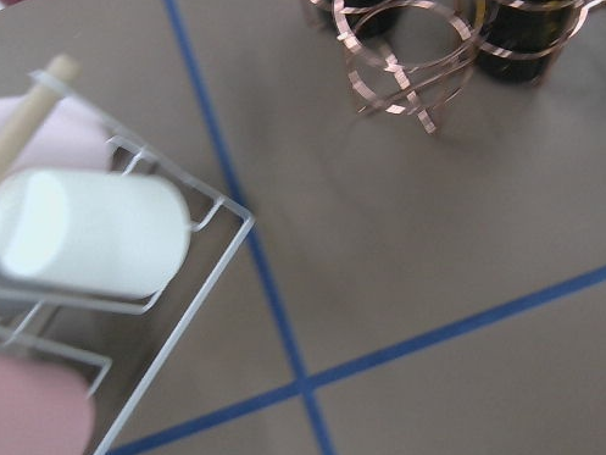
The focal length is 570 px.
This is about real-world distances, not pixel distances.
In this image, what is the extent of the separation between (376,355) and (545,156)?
193 millimetres

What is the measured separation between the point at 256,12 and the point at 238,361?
0.285 meters

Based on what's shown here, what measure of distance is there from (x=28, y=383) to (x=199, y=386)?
4.83 inches

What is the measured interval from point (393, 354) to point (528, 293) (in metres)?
0.105

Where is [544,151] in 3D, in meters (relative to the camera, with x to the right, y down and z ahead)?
(0.181, -0.057, 0.413)

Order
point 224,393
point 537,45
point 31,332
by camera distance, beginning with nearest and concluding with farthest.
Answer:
point 537,45 → point 224,393 → point 31,332

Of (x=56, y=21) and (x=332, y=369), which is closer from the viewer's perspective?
(x=332, y=369)

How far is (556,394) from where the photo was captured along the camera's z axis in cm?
37.8

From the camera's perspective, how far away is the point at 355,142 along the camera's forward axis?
0.439 metres

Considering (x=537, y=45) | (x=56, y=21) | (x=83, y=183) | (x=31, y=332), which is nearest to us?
(x=83, y=183)

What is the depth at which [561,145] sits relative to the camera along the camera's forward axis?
1.351 feet

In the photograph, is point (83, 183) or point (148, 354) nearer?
point (83, 183)

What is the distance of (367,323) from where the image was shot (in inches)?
16.09

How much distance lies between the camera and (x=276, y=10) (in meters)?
0.475

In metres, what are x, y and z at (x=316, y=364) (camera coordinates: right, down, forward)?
(0.010, 0.097, 0.409)

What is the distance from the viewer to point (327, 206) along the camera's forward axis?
432 millimetres

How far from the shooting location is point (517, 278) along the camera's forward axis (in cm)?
39.8

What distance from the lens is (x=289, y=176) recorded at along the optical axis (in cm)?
44.2

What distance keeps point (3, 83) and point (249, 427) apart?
359 millimetres

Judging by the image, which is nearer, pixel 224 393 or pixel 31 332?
pixel 224 393

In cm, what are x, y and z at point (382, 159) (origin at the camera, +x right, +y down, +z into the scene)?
(6.1, -5.3, 43.3)

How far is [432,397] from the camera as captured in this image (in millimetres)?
391

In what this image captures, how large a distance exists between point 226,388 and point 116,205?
6.76 inches
